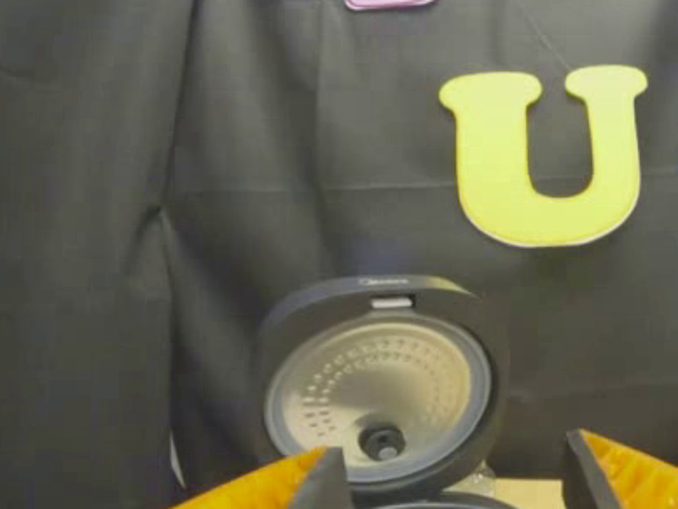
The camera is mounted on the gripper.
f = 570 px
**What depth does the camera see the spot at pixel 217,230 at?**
Depth: 1.048 meters.

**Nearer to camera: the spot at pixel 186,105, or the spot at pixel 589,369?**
The spot at pixel 589,369 is nearer.

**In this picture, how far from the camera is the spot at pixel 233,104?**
Somewhere near 1.049 meters.

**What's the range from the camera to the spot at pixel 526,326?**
I'd estimate 0.873 meters.

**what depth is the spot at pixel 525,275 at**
Close to 0.869 meters.

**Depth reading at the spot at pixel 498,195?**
Close to 0.874 meters.

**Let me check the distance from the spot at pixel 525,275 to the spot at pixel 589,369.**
About 0.216 meters.

